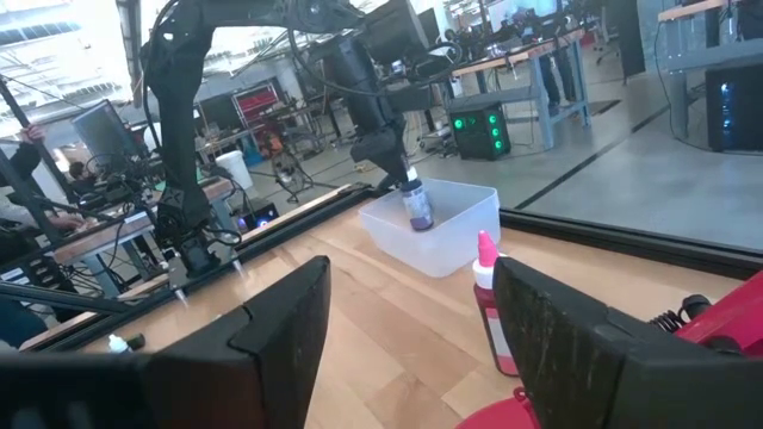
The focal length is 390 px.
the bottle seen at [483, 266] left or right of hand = Right
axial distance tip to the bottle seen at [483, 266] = 0.15 m
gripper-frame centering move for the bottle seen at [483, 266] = Right 0.06 m, down 0.08 m
